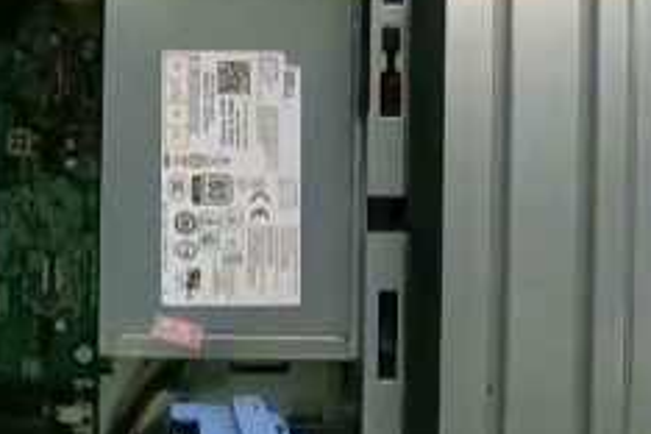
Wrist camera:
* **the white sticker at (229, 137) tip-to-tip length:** 7.6 centimetres
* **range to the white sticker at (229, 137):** 33.6 centimetres
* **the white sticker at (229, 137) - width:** 4.1 centimetres
